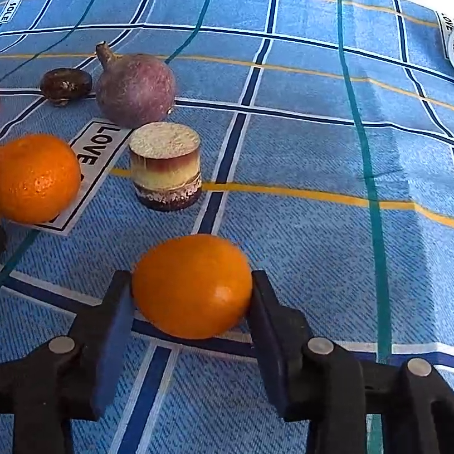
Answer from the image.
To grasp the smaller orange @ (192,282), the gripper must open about 0.038 m.
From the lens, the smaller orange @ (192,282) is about 0.098 m away.
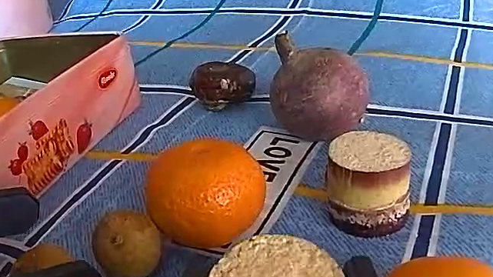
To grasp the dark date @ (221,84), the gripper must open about 0.040 m.
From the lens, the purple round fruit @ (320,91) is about 0.217 m away.
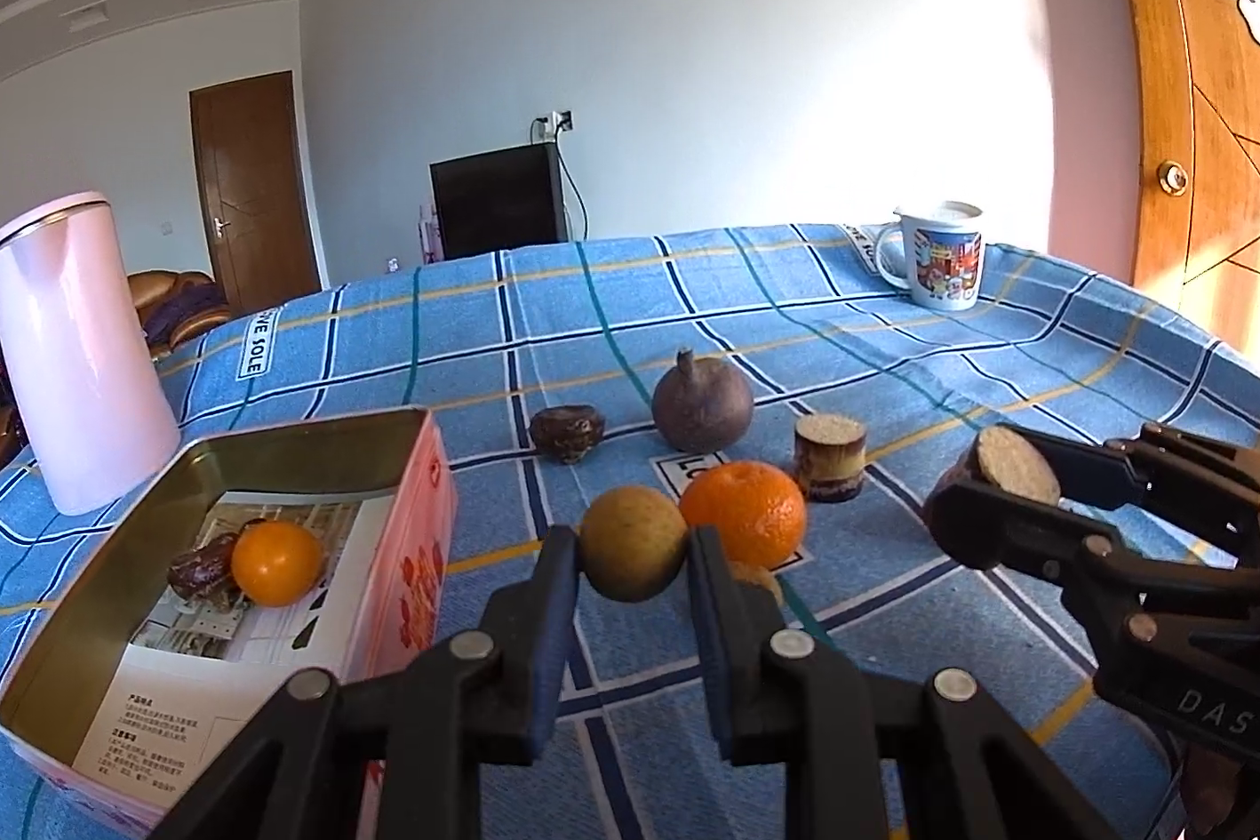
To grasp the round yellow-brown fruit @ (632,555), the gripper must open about 0.023 m.
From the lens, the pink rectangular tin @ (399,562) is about 0.154 m away.
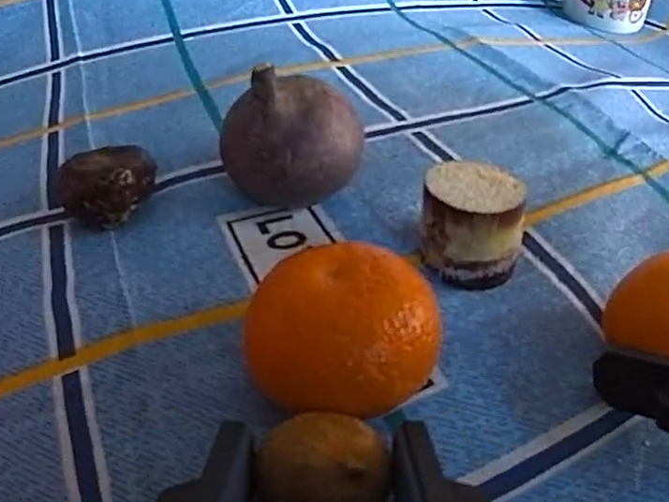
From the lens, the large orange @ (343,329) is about 0.124 m away.
